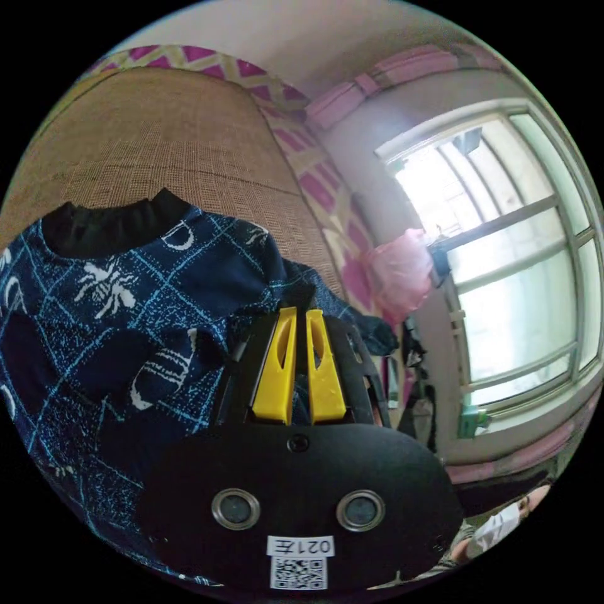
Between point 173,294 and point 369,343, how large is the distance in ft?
1.405

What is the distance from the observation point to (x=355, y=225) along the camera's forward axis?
677 mm

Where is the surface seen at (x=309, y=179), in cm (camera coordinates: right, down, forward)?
(1.6, -43.3, 50.9)

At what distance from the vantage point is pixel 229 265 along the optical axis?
0.216 meters

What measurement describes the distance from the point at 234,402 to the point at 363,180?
1.148 meters

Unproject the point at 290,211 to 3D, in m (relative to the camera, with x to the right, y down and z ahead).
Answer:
(-0.030, -0.217, 0.367)

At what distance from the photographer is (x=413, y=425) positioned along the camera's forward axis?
0.781m

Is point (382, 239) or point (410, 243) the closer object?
point (410, 243)

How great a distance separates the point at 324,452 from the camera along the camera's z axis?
1.70 inches

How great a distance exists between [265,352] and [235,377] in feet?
0.064

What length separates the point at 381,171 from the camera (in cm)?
77.0

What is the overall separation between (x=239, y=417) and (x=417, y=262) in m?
0.654

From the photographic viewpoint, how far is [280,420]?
0.060 m

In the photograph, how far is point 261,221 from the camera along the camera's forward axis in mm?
291

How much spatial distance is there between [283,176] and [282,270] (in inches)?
12.55

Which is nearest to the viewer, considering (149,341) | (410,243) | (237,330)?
(149,341)

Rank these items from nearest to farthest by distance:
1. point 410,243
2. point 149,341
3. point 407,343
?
1. point 149,341
2. point 410,243
3. point 407,343

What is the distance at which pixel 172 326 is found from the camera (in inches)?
6.04

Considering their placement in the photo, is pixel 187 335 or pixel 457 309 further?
pixel 457 309

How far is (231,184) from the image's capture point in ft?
0.871

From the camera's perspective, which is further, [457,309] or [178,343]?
[457,309]

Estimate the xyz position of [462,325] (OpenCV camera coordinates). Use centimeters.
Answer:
(89.4, 9.9, 75.9)

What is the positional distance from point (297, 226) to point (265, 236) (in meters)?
0.143
